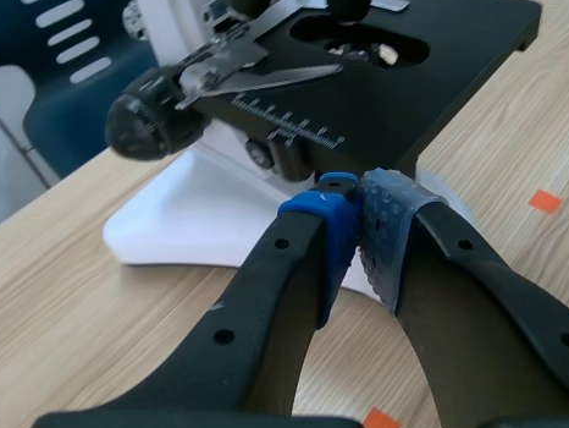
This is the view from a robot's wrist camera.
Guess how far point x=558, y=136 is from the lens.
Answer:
I'd say 39.8 centimetres.
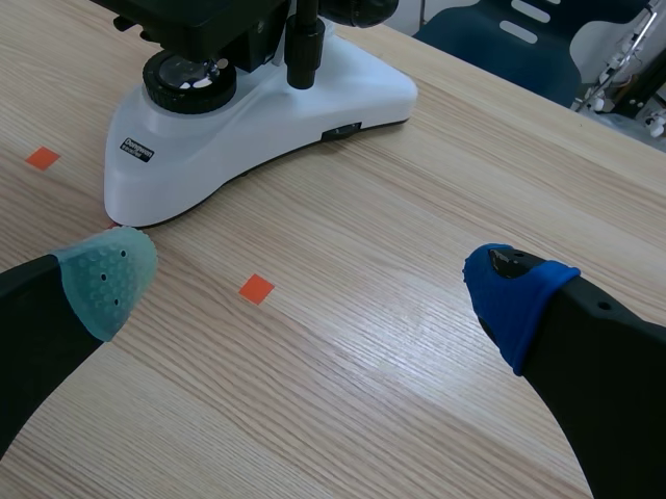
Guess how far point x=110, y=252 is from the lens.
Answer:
I'd say 9.6 centimetres.
